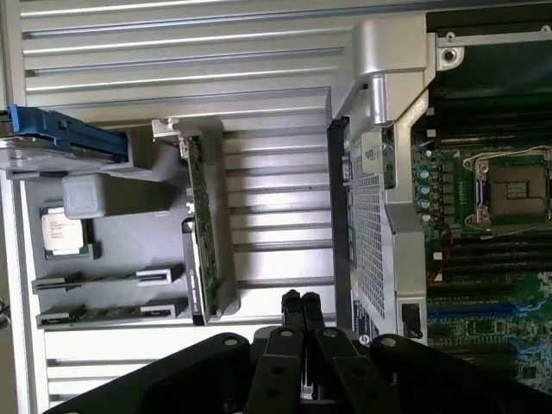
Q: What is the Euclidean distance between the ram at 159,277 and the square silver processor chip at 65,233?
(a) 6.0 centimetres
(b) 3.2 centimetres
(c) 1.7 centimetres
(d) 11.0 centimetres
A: (d) 11.0 centimetres
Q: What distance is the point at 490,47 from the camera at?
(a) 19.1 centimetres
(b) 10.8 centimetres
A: (a) 19.1 centimetres
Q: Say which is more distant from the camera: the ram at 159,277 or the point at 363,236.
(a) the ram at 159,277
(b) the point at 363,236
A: (a) the ram at 159,277
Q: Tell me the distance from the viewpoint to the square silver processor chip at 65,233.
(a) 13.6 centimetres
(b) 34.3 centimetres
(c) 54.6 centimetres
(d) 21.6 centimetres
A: (b) 34.3 centimetres
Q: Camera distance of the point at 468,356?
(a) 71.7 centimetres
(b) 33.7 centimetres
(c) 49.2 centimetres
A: (b) 33.7 centimetres
